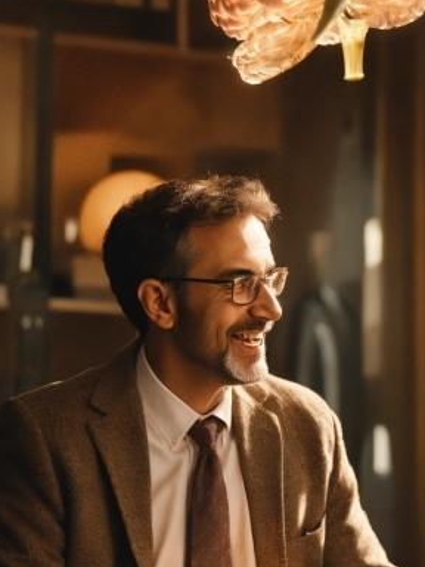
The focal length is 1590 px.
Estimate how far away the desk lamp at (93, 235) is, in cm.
459.4
